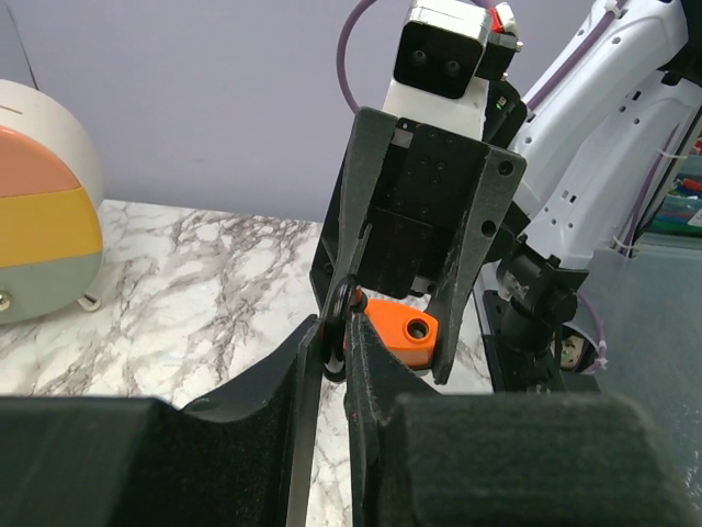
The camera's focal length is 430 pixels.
Which one is closer up, the spot at (396,31) or the spot at (219,352)? Answer in a sentence. -> I'd say the spot at (219,352).
Which one is closer up, the spot at (633,327) or the spot at (456,288)? Answer in a sentence. -> I'd say the spot at (456,288).
Between the spot at (41,385) and the spot at (396,31), how far is it? Tell me briefly. -> Just about 648 mm.
how far away is the spot at (219,352) from the spot at (456,288)
Tell me briefly. -> Close to 385 mm.
The spot at (41,385) is how far from the camera? Answer in a sentence. -> That's 455 mm.
Please report the distance between the lens and the spot at (95,363). Tell me briefly. -> 483 mm from the camera.
How far are the spot at (95,363) and the spot at (0,384) from each other? Tell me briefly. -> approx 90 mm
Can you tell how far the spot at (0,384) is from the camera? Tell me briefly. -> Maybe 452 mm.
